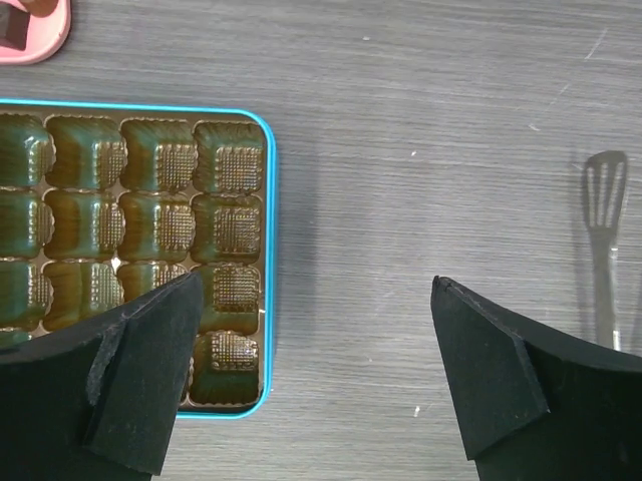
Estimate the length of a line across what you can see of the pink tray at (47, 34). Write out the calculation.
Physical size ≈ 2.4 cm
Edge pixels: (29, 26), (54, 52)
Size in the image = √((54 - 29)² + (52 - 26)²) = 36 px
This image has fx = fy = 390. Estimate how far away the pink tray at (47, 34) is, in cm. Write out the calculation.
Depth = focal length × physical size / size in the image = 390 × 2.4 / 36 = 26.0 cm
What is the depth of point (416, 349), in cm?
29.3
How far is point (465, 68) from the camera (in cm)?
29.1
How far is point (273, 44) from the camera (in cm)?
28.1
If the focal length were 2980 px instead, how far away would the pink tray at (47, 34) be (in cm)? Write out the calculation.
Depth = focal length × physical size / size in the image = 2980 × 2.4 / 36 = 198.7 cm
